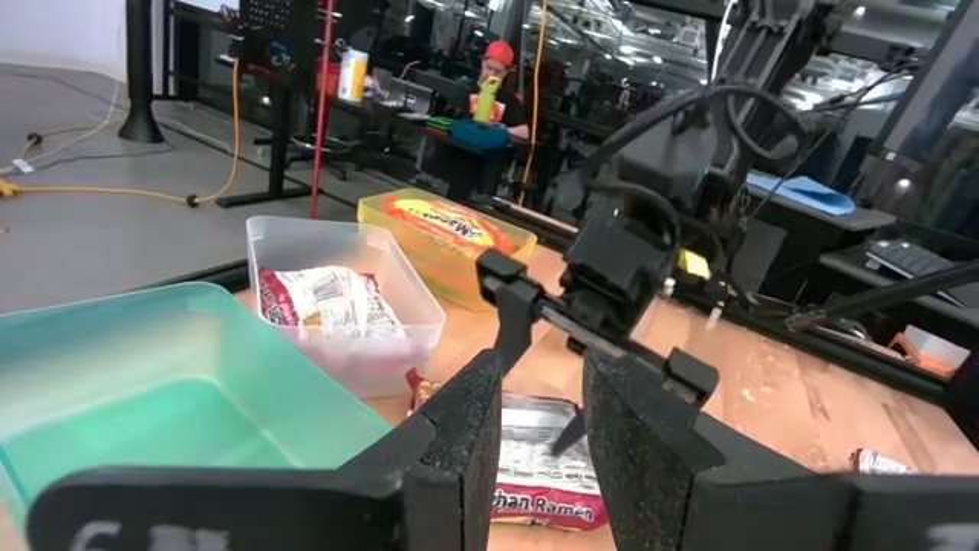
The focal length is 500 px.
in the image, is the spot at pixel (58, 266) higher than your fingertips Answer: Yes.
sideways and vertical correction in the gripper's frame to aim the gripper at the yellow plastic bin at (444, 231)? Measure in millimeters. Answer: Left: 64 mm, then down: 74 mm.
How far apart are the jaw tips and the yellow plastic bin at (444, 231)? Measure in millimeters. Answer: 420 mm.
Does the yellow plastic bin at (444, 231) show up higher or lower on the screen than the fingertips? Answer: Higher.
